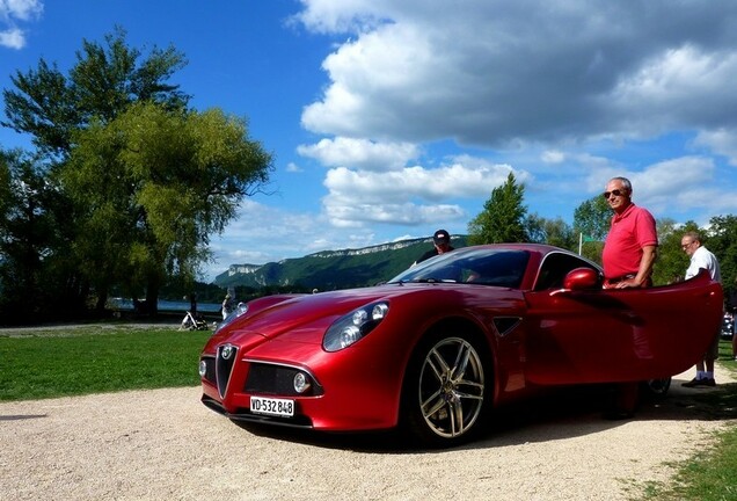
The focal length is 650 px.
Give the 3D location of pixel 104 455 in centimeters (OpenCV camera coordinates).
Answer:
(-156, 121, 386)

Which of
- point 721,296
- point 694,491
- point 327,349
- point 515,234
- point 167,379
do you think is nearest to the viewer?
point 694,491

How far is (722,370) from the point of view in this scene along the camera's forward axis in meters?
10.1

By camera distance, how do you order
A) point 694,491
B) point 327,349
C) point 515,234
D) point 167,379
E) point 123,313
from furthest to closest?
point 515,234, point 123,313, point 167,379, point 327,349, point 694,491

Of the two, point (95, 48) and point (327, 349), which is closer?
point (327, 349)

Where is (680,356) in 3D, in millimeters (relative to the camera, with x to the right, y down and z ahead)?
(2581, 876, 5398)

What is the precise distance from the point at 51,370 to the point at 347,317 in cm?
647

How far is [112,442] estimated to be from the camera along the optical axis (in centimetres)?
421

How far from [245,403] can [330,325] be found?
28.9 inches

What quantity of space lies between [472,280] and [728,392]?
393cm

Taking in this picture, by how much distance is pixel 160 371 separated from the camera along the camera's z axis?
8.81 meters

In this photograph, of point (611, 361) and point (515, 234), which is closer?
point (611, 361)

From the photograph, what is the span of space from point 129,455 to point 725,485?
3251 millimetres

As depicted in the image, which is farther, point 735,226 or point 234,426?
point 735,226

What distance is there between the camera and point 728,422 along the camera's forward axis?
524 centimetres

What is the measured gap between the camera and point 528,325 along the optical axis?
4645 mm

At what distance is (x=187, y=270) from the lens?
35.5m

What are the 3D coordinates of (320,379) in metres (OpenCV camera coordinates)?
(-0.28, 0.76, 3.86)

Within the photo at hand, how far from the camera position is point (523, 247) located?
18.2ft

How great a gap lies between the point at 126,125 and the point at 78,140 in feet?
10.6

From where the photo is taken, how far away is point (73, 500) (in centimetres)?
299

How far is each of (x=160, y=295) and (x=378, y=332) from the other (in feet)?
117

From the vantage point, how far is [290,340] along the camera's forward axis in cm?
414
